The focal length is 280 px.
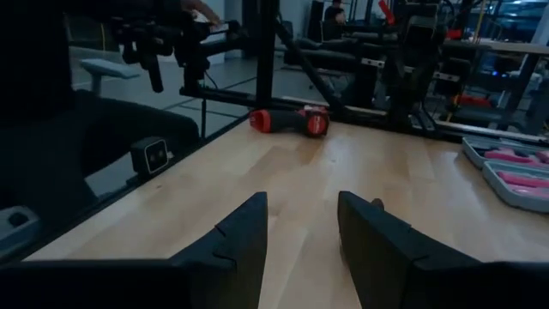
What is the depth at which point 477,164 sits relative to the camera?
534 millimetres

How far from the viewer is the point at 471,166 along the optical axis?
0.538m

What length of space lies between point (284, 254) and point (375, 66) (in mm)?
406

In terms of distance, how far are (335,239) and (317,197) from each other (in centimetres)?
8.4

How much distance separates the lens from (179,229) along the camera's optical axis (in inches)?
12.82

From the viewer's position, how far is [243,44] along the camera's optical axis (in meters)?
0.757

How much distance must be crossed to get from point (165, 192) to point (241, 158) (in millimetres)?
153

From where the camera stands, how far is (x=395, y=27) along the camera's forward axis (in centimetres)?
52.1

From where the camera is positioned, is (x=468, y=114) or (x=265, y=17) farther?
(x=468, y=114)

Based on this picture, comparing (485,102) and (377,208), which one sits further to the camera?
(485,102)

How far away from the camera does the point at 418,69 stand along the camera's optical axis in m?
0.482

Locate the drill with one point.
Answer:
(290, 120)

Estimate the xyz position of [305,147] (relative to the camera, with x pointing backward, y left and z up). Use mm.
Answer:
(-566, -58, 18)

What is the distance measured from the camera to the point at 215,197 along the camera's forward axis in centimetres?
38.8

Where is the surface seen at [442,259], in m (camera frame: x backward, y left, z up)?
(-0.058, -0.035, -0.022)

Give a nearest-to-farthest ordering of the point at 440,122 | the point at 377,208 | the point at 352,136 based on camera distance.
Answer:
the point at 377,208 → the point at 352,136 → the point at 440,122

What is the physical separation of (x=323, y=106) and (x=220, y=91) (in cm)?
33.0

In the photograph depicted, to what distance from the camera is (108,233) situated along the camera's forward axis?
0.310 m
